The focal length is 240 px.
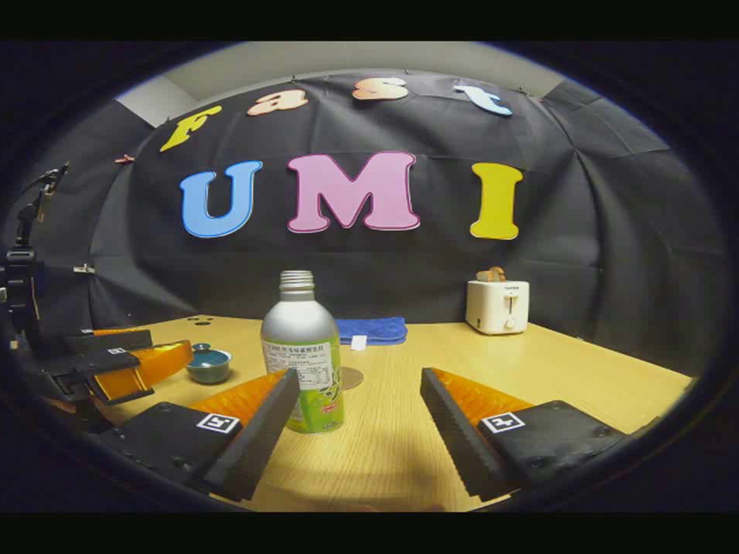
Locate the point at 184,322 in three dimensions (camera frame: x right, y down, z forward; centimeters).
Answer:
(-65.0, 16.6, 59.9)

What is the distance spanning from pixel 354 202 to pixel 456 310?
478 millimetres

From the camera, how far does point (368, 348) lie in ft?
1.50

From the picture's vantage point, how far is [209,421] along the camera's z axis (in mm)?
57

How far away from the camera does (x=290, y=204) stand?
653 mm

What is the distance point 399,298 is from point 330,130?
67.1cm

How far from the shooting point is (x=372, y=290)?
0.68 metres

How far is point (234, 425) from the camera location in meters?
0.06

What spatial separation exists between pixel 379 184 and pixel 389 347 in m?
0.51

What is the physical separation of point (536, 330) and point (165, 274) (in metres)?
1.24

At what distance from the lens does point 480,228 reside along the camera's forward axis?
64.1 centimetres

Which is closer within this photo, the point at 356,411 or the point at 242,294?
the point at 356,411

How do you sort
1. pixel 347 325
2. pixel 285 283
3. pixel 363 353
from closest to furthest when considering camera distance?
pixel 285 283 < pixel 363 353 < pixel 347 325

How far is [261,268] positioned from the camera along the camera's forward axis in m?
0.69

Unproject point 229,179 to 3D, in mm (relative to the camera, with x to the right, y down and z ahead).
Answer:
(-481, -406, 630)

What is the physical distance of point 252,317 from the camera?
71.3 centimetres

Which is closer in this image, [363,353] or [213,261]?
[363,353]

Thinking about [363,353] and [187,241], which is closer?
[363,353]

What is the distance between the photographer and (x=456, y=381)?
4.43 inches

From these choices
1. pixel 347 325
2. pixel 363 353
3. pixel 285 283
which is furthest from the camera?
pixel 347 325

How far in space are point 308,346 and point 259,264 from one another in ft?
1.96

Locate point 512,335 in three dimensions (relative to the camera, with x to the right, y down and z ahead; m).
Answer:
(0.372, 0.159, 0.496)

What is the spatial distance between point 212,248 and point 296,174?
1.348ft
